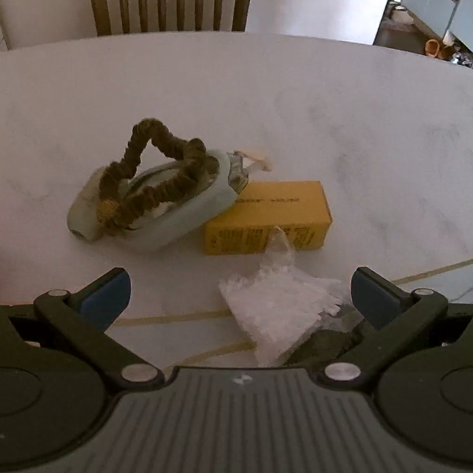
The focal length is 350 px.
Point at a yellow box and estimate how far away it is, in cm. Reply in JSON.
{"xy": [297, 208], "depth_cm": 18.9}
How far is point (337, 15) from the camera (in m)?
1.05
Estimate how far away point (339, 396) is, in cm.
4.9
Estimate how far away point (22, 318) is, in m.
0.08
